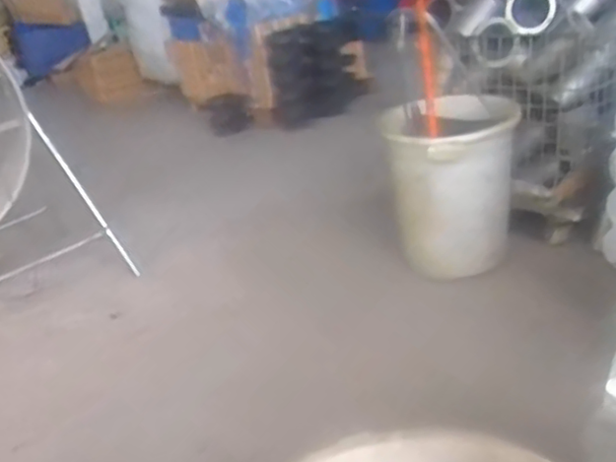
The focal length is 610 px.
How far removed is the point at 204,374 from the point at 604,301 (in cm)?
112.4

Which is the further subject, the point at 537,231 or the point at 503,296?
the point at 537,231

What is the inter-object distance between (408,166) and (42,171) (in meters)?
1.514

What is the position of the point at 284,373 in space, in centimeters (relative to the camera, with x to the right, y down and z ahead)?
(-6.5, 40.7, 172.1)

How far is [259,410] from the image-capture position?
61.85 inches

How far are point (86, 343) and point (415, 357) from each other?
37.45 inches

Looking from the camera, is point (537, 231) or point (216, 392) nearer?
point (216, 392)

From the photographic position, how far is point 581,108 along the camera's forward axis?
1.695 metres

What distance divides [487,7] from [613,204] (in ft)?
2.139

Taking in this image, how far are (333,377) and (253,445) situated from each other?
325 mm

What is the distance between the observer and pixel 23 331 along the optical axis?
1.922 metres

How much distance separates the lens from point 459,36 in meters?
1.792

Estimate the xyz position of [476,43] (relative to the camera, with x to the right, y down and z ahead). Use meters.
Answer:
(0.485, -0.531, 1.776)

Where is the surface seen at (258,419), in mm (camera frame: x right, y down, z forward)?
(-124, 483, 1547)

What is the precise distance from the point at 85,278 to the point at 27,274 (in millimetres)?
183

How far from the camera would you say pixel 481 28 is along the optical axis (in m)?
1.758

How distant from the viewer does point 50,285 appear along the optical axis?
2180 millimetres

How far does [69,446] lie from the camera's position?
1.555 metres

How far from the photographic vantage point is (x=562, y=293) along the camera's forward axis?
1619mm

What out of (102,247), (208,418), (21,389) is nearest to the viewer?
(208,418)

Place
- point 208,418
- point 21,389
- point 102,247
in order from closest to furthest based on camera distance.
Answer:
point 208,418
point 21,389
point 102,247

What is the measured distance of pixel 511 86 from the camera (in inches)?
68.61

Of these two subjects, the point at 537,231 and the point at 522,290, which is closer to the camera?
the point at 522,290
